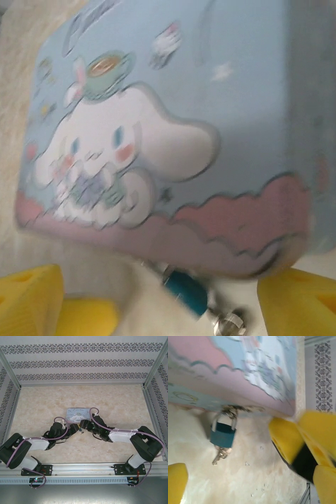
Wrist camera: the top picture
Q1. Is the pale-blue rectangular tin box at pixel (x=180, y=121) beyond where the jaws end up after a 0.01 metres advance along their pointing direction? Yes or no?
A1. Yes

